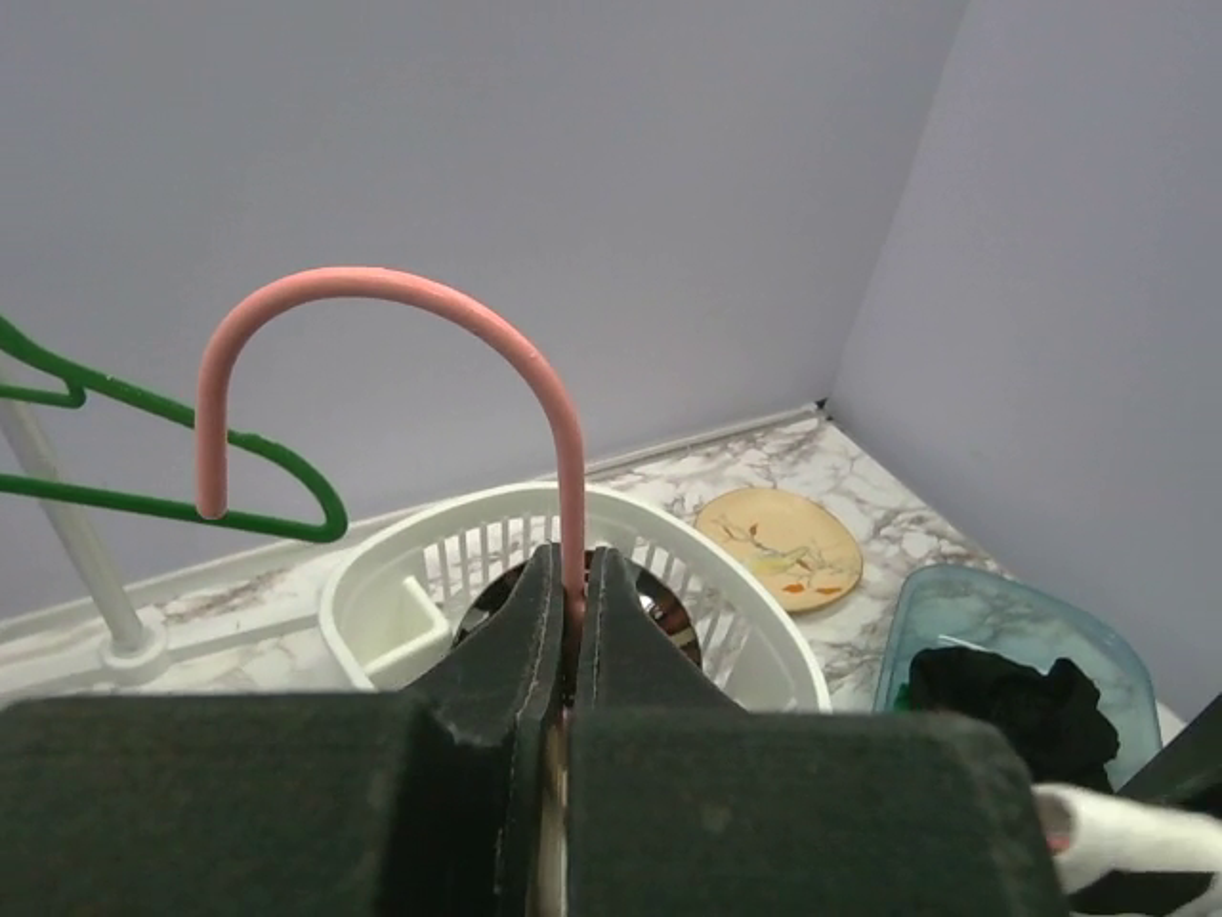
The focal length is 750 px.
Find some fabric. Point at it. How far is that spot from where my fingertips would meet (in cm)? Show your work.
Where the fingertips would meet: pixel (584, 562), depth: about 14.9 cm
Fabric: pixel (1051, 717), depth: about 63.4 cm
Forward = object depth - fingertip depth = 63.4 - 14.9 = 48.5 cm
Right of the fingertips: about 37.9 cm
Down from the fingertips: about 19.5 cm
Total distance = sqrt(forward^2 + right^2 + down^2) = sqrt(48.5^2 + 37.9^2 + 19.5^2) = 64.6 cm
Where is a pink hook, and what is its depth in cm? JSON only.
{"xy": [302, 287], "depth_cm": 9.8}
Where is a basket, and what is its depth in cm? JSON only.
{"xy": [396, 600], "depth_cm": 68.0}
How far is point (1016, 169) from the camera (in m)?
0.859
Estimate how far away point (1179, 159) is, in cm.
72.1
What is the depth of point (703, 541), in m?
0.696
